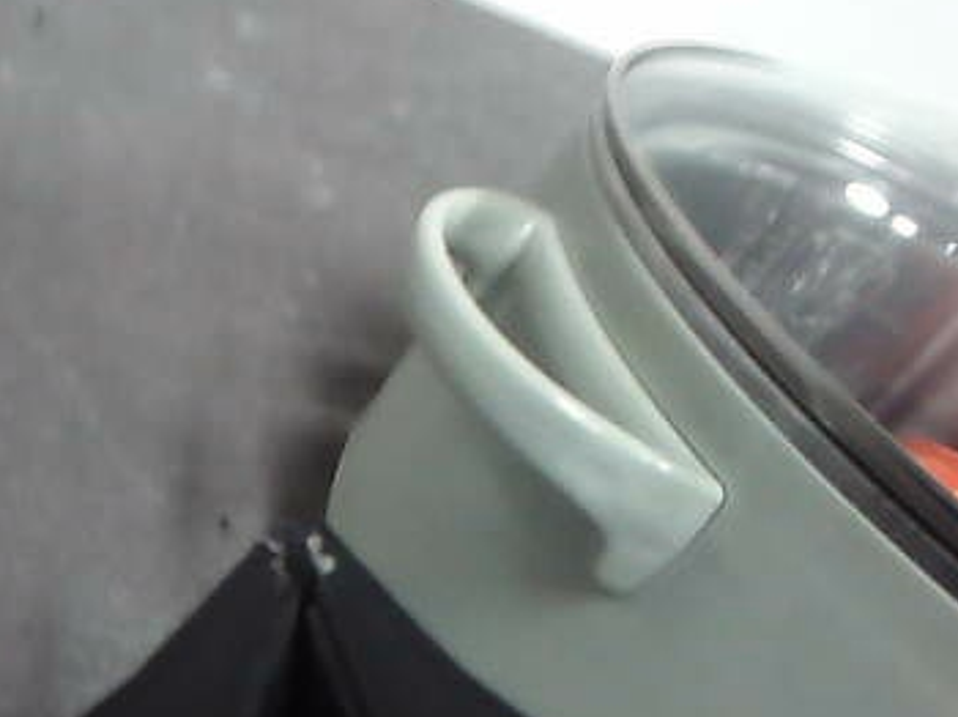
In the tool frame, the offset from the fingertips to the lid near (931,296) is 17.1 centimeters right, 4.3 centimeters down and 20.4 centimeters forward.
